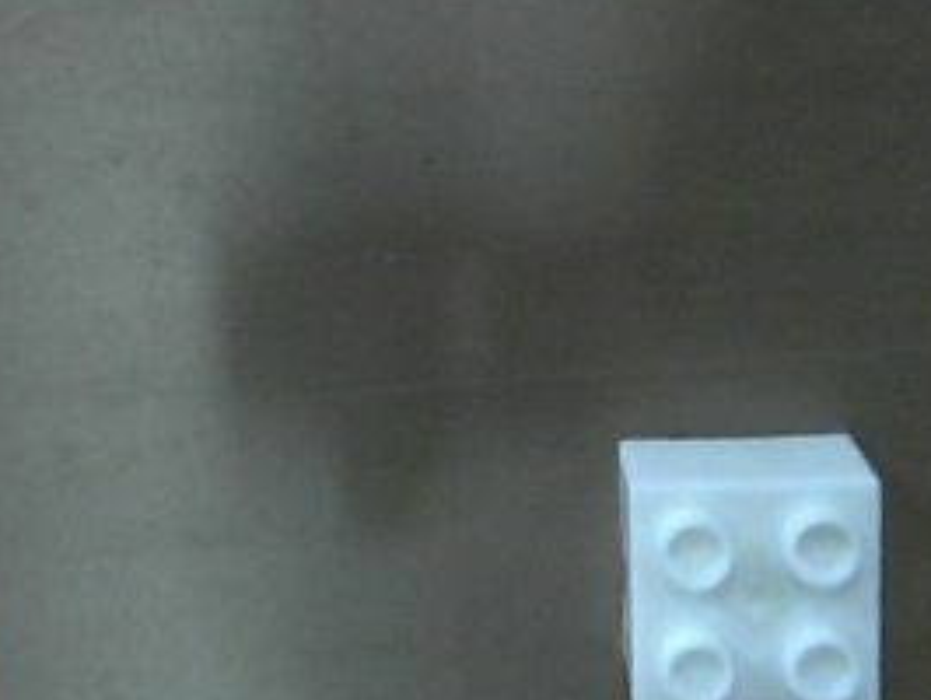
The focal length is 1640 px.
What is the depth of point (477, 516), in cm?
22.5
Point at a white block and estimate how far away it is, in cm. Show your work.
Position in the image: (747, 533)
Edges: (628, 577), (880, 577)
Apparent size = 880 − 628 = 252 px
Physical size ≈ 3.2 cm
Depth = focal length × physical size / apparent size = 1640 × 3.2 / 252 = 20.8 cm
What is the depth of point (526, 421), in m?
0.222
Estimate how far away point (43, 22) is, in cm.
20.8
